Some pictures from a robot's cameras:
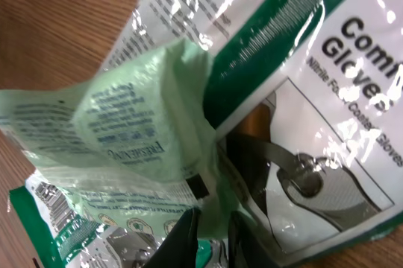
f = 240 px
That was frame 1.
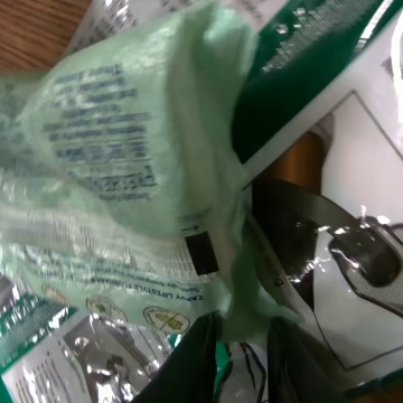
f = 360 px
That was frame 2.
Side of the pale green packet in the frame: left.
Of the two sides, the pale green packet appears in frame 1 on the left.
